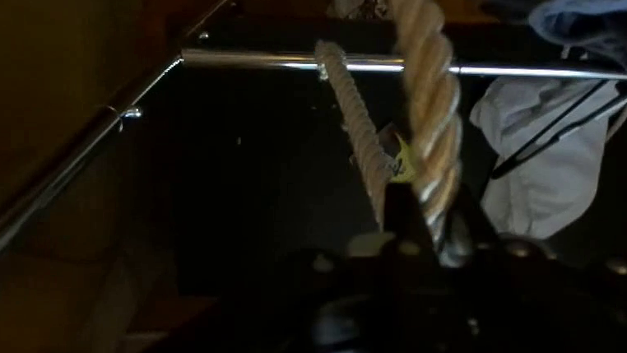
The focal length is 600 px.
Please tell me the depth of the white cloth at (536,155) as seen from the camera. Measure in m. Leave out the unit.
1.108

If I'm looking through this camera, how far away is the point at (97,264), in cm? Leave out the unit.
119.4

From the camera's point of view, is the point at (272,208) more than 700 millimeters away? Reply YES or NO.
YES

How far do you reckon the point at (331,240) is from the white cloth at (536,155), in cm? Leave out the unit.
42.2

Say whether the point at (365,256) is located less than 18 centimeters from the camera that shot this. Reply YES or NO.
YES

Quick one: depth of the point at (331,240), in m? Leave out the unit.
1.210

